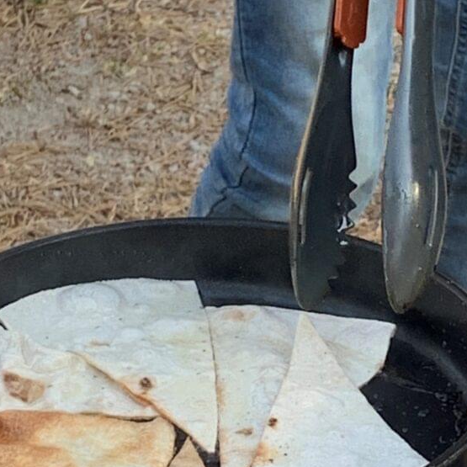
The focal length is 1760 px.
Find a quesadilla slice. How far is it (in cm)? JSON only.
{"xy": [133, 342], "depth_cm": 62.6}
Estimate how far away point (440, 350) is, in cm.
62.2
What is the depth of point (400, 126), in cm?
49.0
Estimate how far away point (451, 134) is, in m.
0.76
